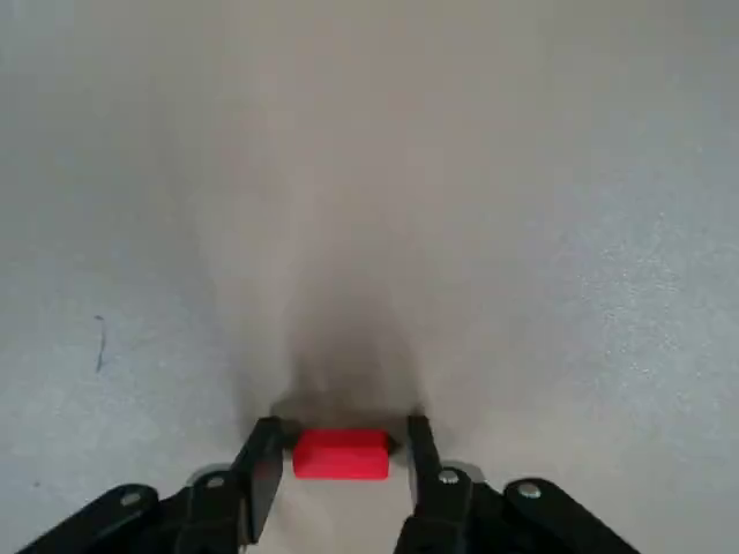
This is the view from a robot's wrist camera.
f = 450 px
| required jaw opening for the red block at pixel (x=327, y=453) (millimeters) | 16 |
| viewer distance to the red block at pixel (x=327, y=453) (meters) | 0.147 |
